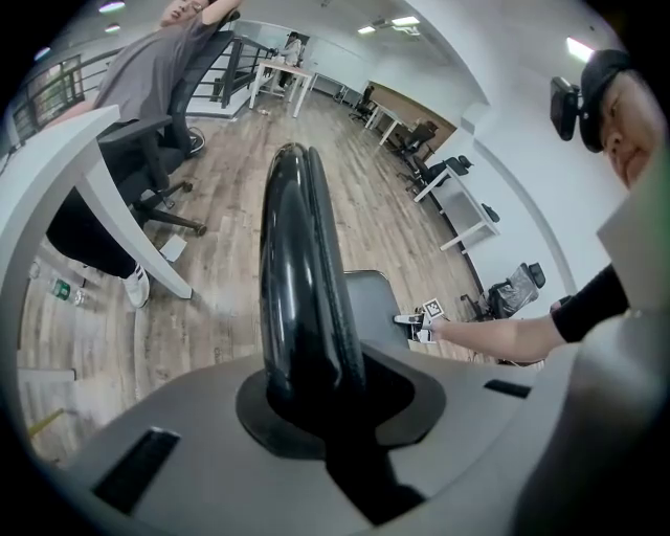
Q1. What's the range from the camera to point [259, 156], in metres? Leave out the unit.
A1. 1.23

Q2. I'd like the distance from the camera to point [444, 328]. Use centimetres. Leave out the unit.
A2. 46

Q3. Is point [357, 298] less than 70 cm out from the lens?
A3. yes

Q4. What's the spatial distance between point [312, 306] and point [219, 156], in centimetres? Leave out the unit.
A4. 166

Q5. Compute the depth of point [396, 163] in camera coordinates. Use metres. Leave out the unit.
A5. 2.95

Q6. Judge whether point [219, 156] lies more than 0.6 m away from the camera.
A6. yes

